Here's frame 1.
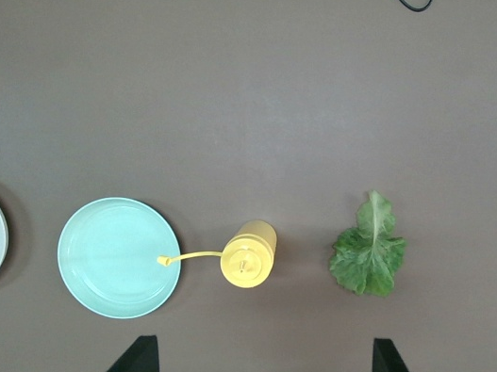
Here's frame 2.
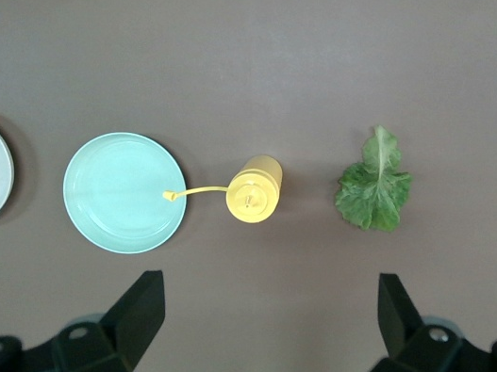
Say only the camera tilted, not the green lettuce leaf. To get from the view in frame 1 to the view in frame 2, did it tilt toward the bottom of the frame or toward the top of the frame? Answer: Toward the bottom of the frame.
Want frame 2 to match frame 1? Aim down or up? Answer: Up.
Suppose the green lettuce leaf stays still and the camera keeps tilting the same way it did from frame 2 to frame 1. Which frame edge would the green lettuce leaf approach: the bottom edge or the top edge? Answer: The bottom edge.
